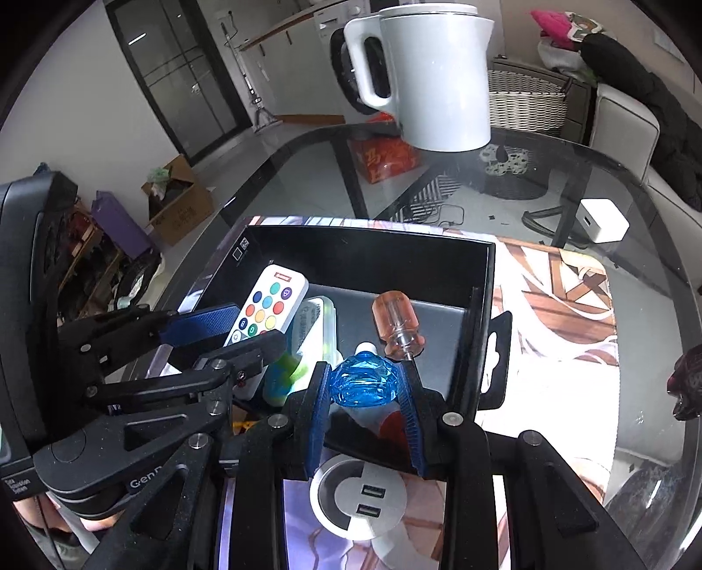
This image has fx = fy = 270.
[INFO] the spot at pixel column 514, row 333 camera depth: 17.4 centimeters
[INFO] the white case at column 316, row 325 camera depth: 18.2 centimeters
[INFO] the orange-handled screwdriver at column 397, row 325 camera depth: 17.4 centimeters
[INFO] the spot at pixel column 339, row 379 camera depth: 13.1 centimeters
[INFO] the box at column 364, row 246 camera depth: 17.6 centimeters
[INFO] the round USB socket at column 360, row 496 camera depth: 12.7 centimeters
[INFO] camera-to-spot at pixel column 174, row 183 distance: 106.6 centimeters
